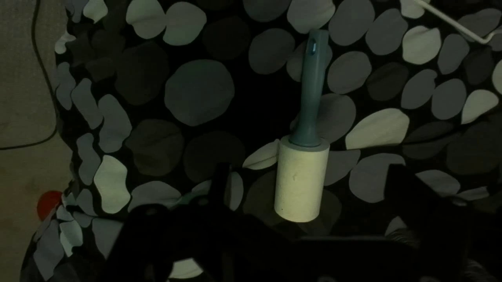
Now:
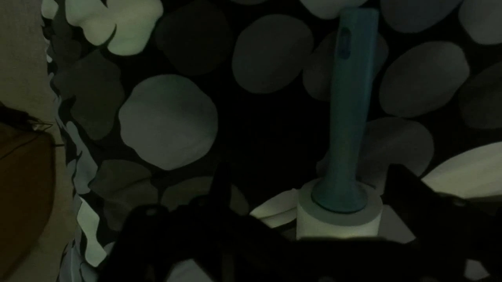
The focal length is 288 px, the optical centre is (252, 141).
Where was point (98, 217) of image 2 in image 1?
[125, 169]
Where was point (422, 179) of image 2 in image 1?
[350, 132]
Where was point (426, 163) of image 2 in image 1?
[352, 120]
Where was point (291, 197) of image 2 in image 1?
[275, 144]
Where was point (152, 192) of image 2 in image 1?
[178, 143]
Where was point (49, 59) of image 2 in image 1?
[59, 51]
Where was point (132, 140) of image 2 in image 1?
[171, 103]
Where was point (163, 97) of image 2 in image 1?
[199, 73]
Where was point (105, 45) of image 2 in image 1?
[159, 38]
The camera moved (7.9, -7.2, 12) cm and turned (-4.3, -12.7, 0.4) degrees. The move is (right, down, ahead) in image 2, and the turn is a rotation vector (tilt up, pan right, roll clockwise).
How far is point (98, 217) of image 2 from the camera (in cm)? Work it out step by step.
Match in image 1: (125, 169)
Lens distortion: small
Without the rotation = (125, 169) rotated by (4.3, 12.7, -0.4) degrees = (196, 147)
Shift in x = 196 − 98 = 98 px
Pixels from centre = 196 − 252 = -56 px
Depth = (focal length × move right − pixels from centre × move ahead) / shift = (288 × 7.9 − (-56) × 12) / 98 = (2275.2 − (-672)) / 98 = 2947.2 / 98 = 30.1 cm
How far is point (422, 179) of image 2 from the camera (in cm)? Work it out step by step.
Match in image 1: (350, 132)
Lens distortion: small
Without the rotation = (350, 132) rotated by (4.3, 12.7, -0.4) degrees = (429, 107)
Shift in y = 107 − 179 = -72 px
Pixels from centre = 107 − 141 = -34 px
Depth = (focal length × move down − pixels from centre × move ahead) / shift = (288 × (-7.2) − (-34) × 12) / (-72) = (-2073.6 − (-408)) / (-72) = -1665.6 / (-72) = 23.1 cm
